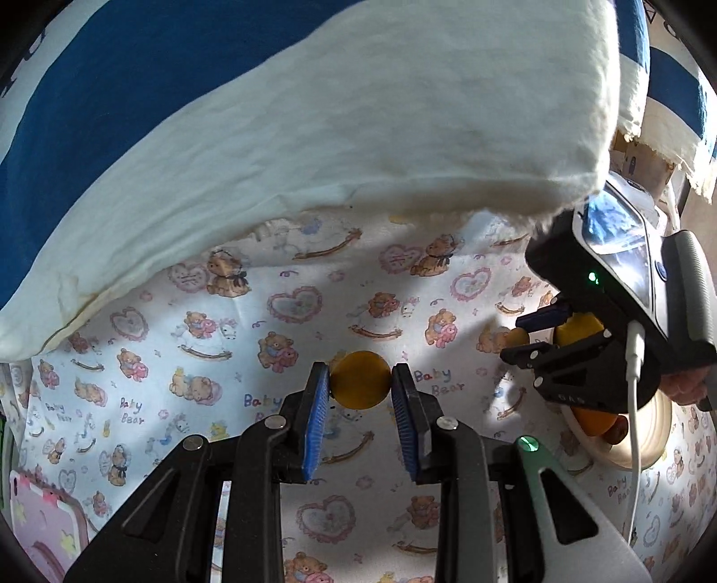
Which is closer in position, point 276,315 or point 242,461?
point 242,461

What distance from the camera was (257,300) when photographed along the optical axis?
169 millimetres

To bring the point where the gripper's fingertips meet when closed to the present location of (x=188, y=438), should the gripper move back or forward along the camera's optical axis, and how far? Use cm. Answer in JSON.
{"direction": "back", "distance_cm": 6.5}

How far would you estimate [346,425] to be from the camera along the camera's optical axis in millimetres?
176

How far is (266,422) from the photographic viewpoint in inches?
3.05

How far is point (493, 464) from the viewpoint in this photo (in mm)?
62

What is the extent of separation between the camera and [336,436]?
17.0 centimetres

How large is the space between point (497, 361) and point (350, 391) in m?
0.157

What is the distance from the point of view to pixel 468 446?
6.6 cm

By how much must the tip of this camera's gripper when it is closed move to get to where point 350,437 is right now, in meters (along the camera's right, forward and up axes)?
(-0.004, 0.039, -0.059)

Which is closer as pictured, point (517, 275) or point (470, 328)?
point (517, 275)

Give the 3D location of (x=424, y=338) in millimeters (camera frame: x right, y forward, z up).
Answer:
(55, 219, -32)

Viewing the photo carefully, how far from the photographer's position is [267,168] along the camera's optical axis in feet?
0.189

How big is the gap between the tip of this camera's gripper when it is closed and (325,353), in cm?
7.8

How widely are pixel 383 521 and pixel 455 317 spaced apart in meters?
0.165

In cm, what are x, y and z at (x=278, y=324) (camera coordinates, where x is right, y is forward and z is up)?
(-5.5, 18.5, -1.8)

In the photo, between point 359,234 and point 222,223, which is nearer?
point 222,223

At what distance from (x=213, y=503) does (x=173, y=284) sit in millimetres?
136

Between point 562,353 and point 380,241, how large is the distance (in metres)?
0.136

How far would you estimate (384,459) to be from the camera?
158 millimetres

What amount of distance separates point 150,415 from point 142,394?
0.022 meters

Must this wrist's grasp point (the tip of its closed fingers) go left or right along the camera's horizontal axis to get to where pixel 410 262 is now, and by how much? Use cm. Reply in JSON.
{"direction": "right", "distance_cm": 3.4}

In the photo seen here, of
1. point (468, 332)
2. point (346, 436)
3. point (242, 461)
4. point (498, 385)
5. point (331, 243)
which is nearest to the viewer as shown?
point (242, 461)

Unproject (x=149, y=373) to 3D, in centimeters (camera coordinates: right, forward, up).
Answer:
(-17.3, 17.5, -6.2)

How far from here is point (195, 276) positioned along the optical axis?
0.146 m

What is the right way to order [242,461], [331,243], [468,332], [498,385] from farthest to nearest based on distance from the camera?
[468,332], [498,385], [331,243], [242,461]

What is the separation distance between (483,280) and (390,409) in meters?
0.122
